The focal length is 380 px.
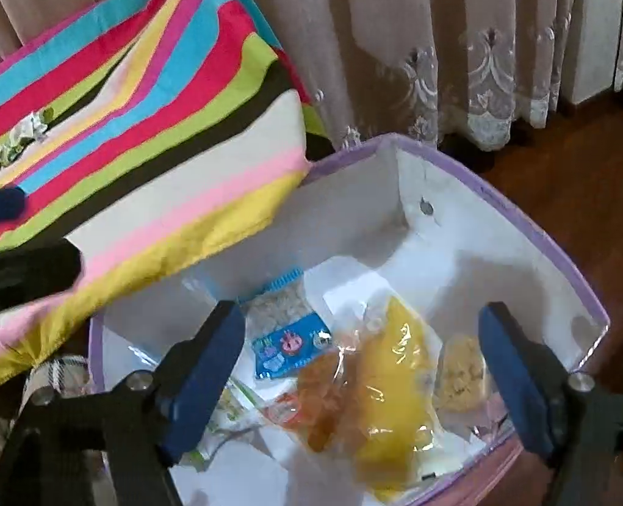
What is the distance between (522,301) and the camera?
25.7 cm

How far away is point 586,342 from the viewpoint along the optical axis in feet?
0.603

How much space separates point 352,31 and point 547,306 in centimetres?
63.8

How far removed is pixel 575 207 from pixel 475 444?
3.009 ft

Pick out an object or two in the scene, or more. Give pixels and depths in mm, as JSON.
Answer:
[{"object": "purple-rimmed white box", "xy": [519, 260], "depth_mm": 251}, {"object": "yellow pack", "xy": [396, 395], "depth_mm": 272}, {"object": "blue-and-white pack", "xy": [290, 334], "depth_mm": 328}, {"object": "orange pack", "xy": [322, 391], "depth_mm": 290}, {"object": "pale pack", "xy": [462, 370], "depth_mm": 254}, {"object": "striped fabric bag", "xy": [143, 132], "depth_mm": 378}]

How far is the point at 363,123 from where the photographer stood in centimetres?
81.7

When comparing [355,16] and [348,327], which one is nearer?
[348,327]

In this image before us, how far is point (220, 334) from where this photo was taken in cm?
10.2

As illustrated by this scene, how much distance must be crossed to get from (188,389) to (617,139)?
4.729ft

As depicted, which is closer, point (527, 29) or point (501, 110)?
point (527, 29)

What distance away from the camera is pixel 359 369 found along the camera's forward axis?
0.297m

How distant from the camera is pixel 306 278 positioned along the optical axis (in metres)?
0.370

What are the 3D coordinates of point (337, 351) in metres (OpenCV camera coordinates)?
(0.021, 0.085, 0.313)

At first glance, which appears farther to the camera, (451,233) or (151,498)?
(451,233)

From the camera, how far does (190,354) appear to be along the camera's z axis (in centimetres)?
9.1

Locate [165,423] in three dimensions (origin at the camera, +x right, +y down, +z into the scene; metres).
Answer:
(-0.032, 0.037, 0.070)

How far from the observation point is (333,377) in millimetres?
297

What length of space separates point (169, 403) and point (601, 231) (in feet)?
3.575
